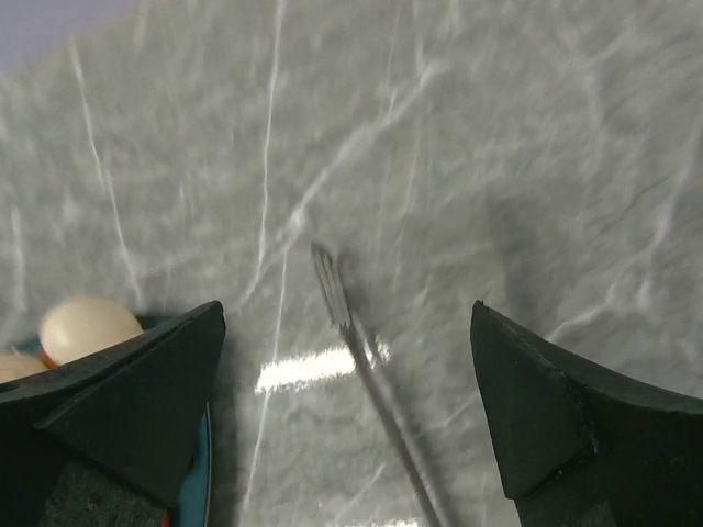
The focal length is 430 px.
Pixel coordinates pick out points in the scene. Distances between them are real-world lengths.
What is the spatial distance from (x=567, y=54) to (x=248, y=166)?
23.2 cm

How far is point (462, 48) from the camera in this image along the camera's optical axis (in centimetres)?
29.8

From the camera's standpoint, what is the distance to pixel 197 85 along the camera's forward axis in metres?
0.363

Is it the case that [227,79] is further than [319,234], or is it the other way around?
[227,79]

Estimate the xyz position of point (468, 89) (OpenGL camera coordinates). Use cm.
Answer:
(7.3, 11.6, -28.9)

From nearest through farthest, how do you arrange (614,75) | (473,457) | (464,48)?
(473,457), (614,75), (464,48)

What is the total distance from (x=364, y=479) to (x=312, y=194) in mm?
187

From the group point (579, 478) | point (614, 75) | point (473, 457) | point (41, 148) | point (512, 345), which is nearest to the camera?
point (579, 478)

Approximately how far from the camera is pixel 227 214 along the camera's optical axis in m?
0.324

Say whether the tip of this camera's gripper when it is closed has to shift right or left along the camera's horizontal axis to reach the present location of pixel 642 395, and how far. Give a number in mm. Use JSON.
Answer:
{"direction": "right", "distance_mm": 54}

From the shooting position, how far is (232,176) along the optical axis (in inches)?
13.04

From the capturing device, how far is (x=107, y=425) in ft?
0.274

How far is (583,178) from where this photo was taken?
0.255 meters

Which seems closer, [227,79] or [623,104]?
[623,104]

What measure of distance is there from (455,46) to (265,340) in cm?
24.2

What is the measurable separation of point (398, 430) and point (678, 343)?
6.20 inches

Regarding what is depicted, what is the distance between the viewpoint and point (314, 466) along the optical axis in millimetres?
263

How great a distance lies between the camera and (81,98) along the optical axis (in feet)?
1.323

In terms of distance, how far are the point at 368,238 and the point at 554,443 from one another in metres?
0.211

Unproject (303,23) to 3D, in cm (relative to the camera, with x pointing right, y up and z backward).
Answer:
(-4.5, 19.1, -34.4)

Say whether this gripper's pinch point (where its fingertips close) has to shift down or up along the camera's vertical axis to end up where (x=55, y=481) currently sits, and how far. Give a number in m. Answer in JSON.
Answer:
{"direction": "down", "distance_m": 0.018}

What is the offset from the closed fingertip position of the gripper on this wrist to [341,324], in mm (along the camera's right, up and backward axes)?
(-7, -22, -130)

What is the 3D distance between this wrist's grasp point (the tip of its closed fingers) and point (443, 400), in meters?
0.130

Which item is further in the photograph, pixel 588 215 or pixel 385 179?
pixel 385 179

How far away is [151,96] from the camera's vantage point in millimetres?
377

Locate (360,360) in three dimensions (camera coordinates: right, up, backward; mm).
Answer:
(1, -62, -270)

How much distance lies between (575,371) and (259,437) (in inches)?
9.34
